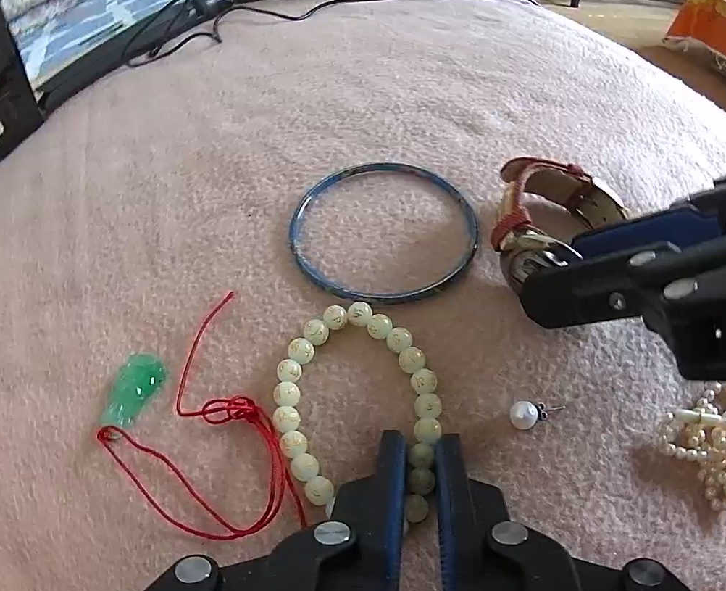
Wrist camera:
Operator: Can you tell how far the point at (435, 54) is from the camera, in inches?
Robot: I'd say 10.3 in.
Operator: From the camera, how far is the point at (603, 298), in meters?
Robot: Its depth is about 0.109 m.
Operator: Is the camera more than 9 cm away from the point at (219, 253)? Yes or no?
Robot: yes
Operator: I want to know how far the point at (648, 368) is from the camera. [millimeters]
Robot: It's 127 mm away.
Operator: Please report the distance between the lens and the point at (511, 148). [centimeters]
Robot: The camera is 19.5 cm from the point at (511, 148).
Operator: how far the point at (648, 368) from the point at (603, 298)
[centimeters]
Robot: approx 4.3 cm
